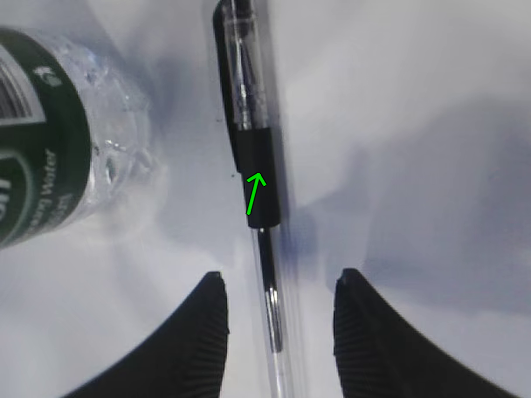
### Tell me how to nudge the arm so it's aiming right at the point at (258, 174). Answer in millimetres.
5 mm to the left and 26 mm up to line up with the point at (258, 174).

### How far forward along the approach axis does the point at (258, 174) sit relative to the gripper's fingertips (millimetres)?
Approximately 17 mm.

